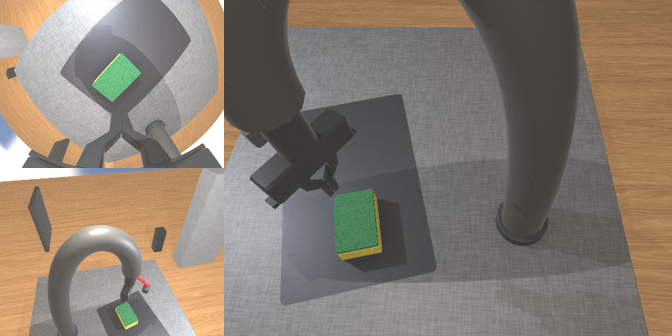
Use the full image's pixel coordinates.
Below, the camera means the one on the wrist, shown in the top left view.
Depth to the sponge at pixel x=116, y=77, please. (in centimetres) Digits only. 21.5
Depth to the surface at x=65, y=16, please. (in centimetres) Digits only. 18.9
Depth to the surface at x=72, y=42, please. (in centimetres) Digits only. 21.9
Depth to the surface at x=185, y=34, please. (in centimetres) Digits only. 20.9
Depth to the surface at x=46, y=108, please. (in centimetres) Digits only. 28.6
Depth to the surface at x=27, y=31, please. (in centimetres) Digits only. 76.2
